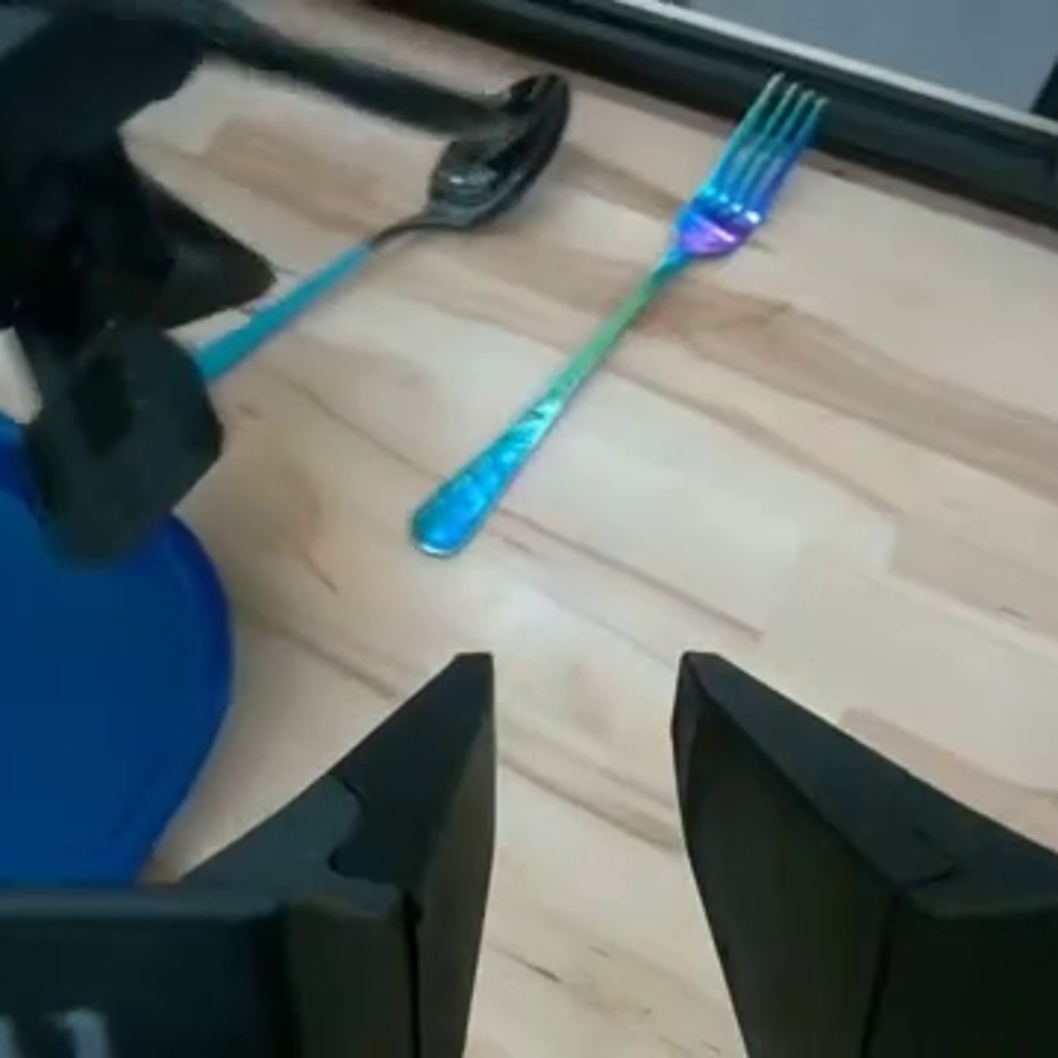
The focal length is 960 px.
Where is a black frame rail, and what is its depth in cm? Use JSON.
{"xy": [1050, 163], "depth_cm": 32.2}
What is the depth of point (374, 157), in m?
0.38
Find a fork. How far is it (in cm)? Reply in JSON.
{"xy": [724, 216], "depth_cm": 34.0}
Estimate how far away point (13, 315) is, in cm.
24.0
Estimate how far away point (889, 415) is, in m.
0.31
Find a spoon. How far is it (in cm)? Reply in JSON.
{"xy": [489, 171], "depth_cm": 35.6}
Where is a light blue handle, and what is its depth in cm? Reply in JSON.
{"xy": [239, 342], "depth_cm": 36.1}
